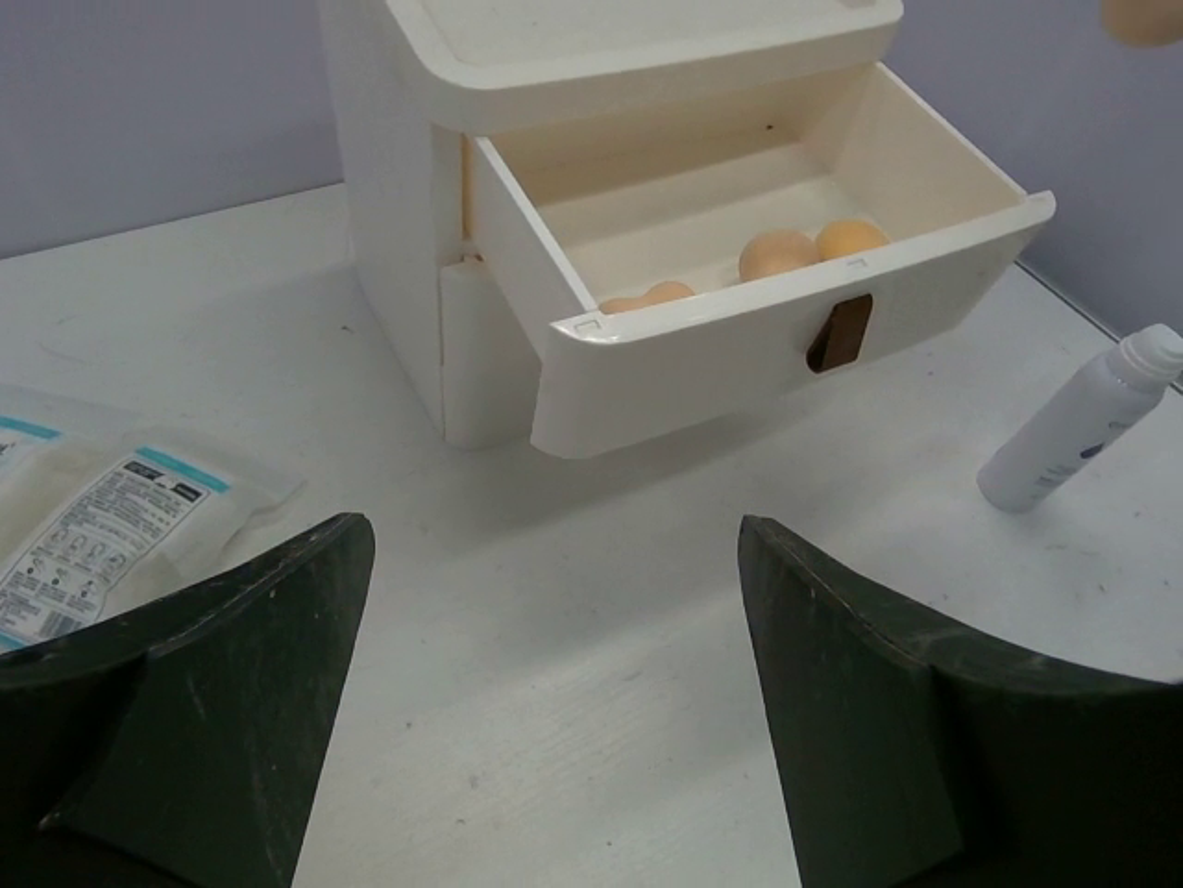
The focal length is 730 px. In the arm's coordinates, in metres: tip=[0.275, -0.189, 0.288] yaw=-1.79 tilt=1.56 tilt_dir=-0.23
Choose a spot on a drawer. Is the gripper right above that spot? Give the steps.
Drawer: pixel (601, 208)
Where the gripper would land: (496, 821)
Error right in the image: about 0.031 m
Error up in the image: about 0.267 m
Image right, in the arm's axes = (cos(yaw), sin(yaw)) = (cos(-1.79), sin(-1.79)) = (-0.217, -0.976)
Image up, in the arm's axes = (-sin(yaw), cos(yaw)) = (0.976, -0.217)
Move = error right * image right + error up * image up = 0.031 * (-0.217, -0.976) + 0.267 * (0.976, -0.217) = (0.254, -0.088) m
New position = tip + move = (0.275, -0.189) + (0.254, -0.088) = (0.529, -0.277) m
Distance to move = sqrt(0.254^2 + (-0.088)^2) = 0.269 m
Lined up (within 0.02 m)? 0.269 >= 0.02, so no
